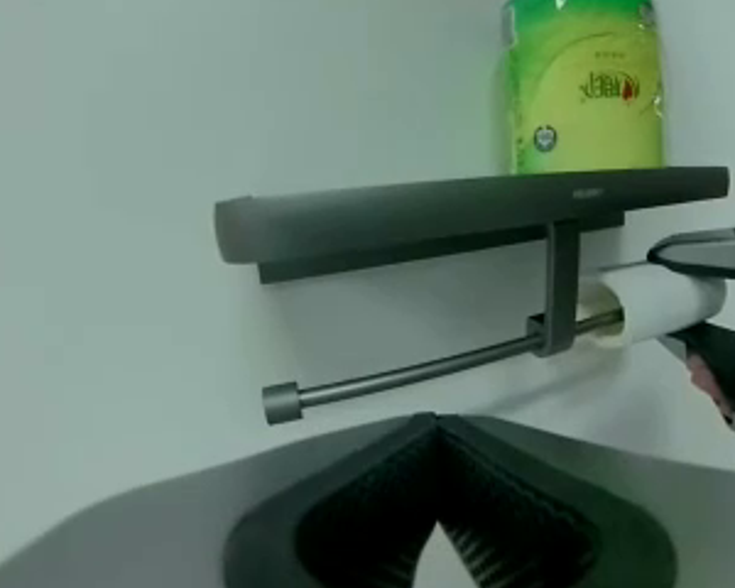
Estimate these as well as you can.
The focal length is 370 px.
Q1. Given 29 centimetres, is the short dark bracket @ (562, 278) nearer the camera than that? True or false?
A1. True

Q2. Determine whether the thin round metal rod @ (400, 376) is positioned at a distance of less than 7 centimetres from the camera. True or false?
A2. False

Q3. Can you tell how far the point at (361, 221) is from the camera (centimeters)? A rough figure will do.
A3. About 12 centimetres

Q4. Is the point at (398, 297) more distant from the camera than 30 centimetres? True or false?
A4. False

